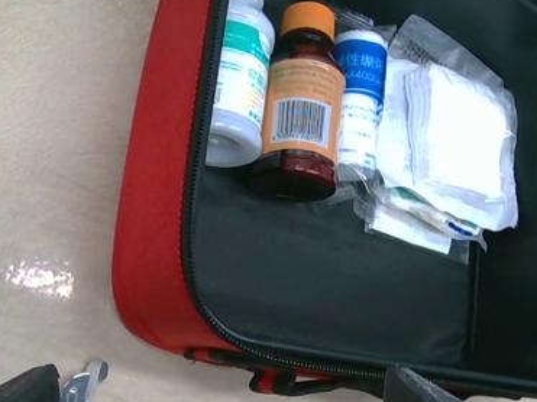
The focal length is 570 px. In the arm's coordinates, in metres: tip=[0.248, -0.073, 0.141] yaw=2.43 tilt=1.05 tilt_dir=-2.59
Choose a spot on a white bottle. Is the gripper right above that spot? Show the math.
White bottle: pixel (246, 44)
Where the gripper would land: (98, 368)
Gap right in the picture: about 0.048 m
Gap up in the picture: about 0.145 m
Picture right, in the arm's axes = (cos(yaw), sin(yaw)) = (cos(2.43), sin(2.43)) = (-0.757, 0.653)
Picture up, in the arm's axes = (-sin(yaw), cos(yaw)) = (-0.653, -0.757)
Move = gap right * picture right + gap up * picture up = 0.048 * (-0.757, 0.653) + 0.145 * (-0.653, -0.757) = (-0.131, -0.078) m
New position = tip + move = (0.248, -0.073) + (-0.131, -0.078) = (0.117, -0.151) m
Distance to move = sqrt((-0.131)^2 + (-0.078)^2) = 0.152 m
Lined up (within 0.02 m)? 0.152 >= 0.02, so no
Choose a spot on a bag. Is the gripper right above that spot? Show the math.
Bag: pixel (233, 278)
Where the gripper would land: (98, 368)
Gap right in the picture: about 0.068 m
Gap up in the picture: about 0.047 m
Picture right, in the arm's axes = (cos(yaw), sin(yaw)) = (cos(2.43), sin(2.43)) = (-0.757, 0.653)
Picture up, in the arm's axes = (-sin(yaw), cos(yaw)) = (-0.653, -0.757)
Move = gap right * picture right + gap up * picture up = 0.068 * (-0.757, 0.653) + 0.047 * (-0.653, -0.757) = (-0.082, 0.009) m
New position = tip + move = (0.248, -0.073) + (-0.082, 0.009) = (0.166, -0.064) m
Distance to move = sqrt((-0.082)^2 + 0.009^2) = 0.082 m
Lined up (within 0.02 m)? 0.082 >= 0.02, so no
